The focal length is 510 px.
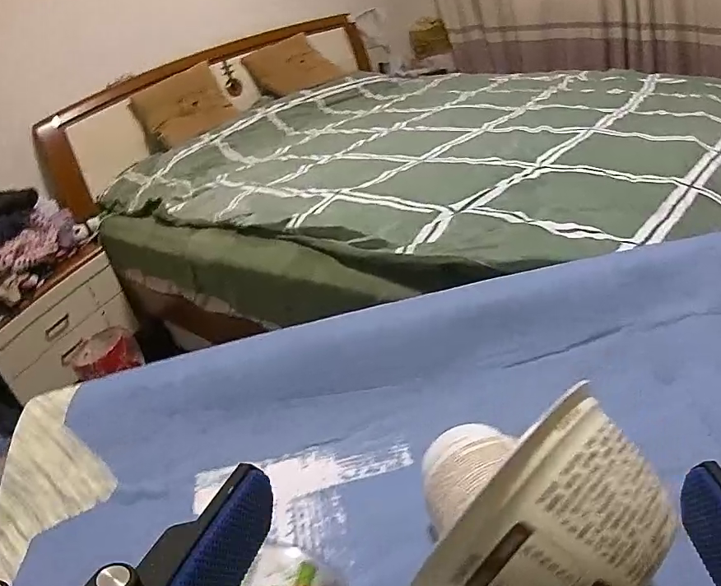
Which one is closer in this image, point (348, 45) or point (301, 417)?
point (301, 417)

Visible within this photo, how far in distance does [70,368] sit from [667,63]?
10.499ft

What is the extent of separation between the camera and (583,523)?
0.11 m

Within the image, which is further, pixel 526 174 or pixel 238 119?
pixel 238 119

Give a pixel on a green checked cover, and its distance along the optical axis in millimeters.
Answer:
(443, 161), 1216 millimeters

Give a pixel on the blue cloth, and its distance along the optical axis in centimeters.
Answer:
(640,367), 22.9 centimeters

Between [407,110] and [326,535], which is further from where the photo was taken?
[407,110]

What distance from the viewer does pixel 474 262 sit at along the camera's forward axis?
2.376ft

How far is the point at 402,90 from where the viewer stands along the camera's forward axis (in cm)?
235.7

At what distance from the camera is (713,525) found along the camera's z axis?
7.3 cm

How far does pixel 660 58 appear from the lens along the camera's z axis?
224.6cm

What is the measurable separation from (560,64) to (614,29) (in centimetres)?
42.3

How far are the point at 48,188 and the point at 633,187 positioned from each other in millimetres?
2112

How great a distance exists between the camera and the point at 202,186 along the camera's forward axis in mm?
1588

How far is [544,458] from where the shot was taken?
0.12m

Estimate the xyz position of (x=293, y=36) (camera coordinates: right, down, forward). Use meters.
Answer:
(-0.420, -1.373, 2.480)

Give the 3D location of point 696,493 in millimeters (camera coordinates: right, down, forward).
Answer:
(68, 42, 82)

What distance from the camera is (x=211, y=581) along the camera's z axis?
78 millimetres

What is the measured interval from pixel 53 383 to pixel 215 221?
94.4cm

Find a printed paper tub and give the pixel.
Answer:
[550,556]

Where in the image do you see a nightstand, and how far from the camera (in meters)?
(56, 318), 1.582 meters
